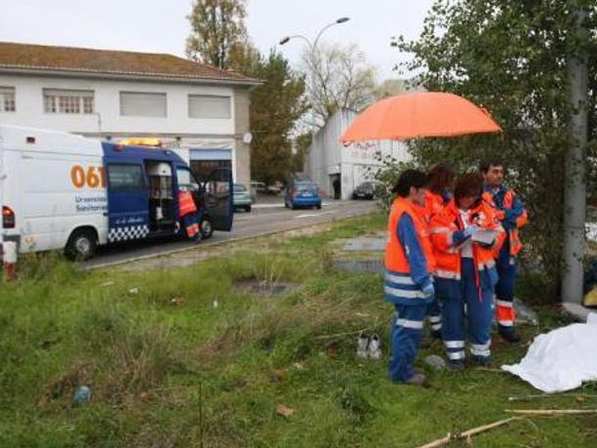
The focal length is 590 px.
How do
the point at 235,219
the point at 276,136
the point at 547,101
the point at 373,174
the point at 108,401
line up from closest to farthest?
the point at 108,401
the point at 547,101
the point at 373,174
the point at 235,219
the point at 276,136

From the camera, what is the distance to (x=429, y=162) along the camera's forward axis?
22.4ft

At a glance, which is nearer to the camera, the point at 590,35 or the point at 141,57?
the point at 590,35

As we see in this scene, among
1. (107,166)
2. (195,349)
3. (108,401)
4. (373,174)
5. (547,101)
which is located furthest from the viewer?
(107,166)

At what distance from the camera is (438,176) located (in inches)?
188

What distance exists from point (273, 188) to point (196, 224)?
110ft

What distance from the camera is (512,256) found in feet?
17.9

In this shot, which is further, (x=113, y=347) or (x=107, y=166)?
(x=107, y=166)

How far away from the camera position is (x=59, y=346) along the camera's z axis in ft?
16.4

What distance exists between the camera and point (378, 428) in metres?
3.64

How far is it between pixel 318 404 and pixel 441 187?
202cm

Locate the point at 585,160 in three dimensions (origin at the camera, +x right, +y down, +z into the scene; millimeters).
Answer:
(2962, -654, 6007)

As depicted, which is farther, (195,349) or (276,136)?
(276,136)

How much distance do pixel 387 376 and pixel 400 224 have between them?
122 cm

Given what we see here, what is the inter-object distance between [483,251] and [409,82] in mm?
3070

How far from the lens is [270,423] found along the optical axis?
3.67m

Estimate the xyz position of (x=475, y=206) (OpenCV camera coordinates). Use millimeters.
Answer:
(1492, -148, 4920)

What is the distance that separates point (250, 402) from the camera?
154 inches

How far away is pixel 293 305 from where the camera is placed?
6.14 m

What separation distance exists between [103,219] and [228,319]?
276 inches

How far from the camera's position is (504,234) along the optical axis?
512cm

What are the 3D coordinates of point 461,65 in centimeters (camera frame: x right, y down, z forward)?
(176, -170, 629)

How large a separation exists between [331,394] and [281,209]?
25918mm
